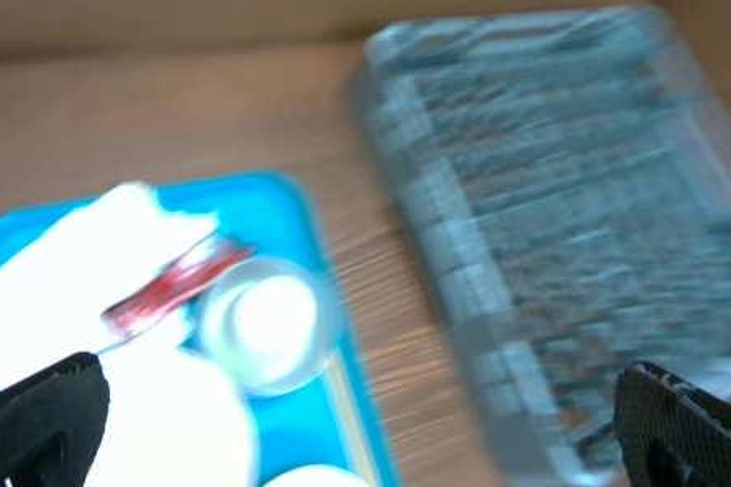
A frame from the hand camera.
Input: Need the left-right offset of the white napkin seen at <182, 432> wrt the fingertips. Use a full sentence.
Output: I need to move sideways to line up with the white napkin seen at <182, 432>, and the move is 15.3 centimeters left.
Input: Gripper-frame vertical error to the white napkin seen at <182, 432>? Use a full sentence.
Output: To bring the jaws onto the white napkin seen at <182, 432> vertically in the wrist view, the gripper should travel 30.1 centimeters down.
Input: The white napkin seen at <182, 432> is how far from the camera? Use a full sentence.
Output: Along the camera's viewing axis, the white napkin seen at <182, 432> is 44.2 centimeters out.
